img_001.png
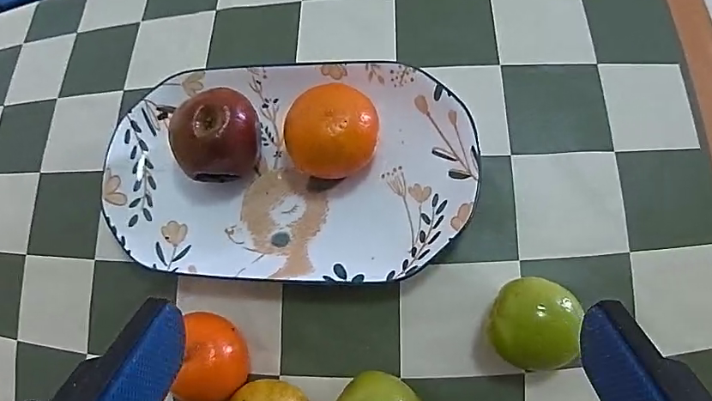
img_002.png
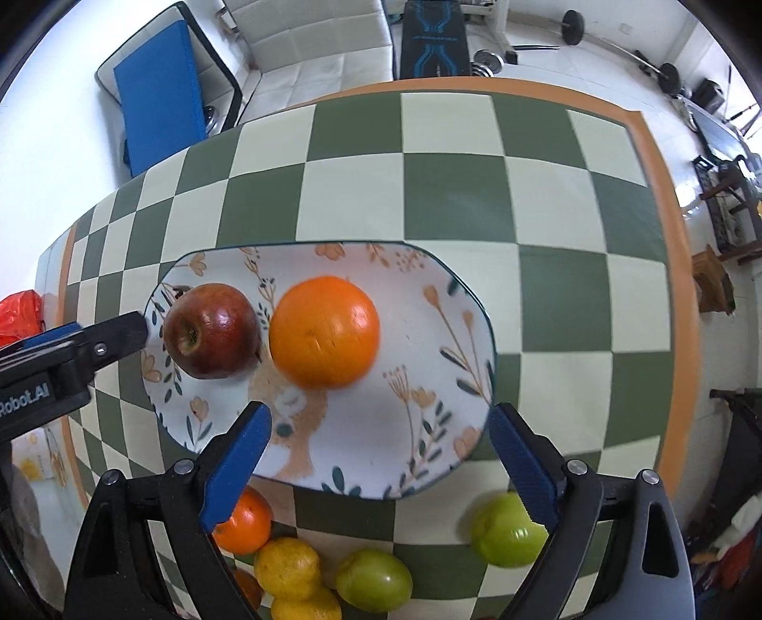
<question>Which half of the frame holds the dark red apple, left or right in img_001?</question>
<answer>Left</answer>
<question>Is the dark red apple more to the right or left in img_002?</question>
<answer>Left</answer>
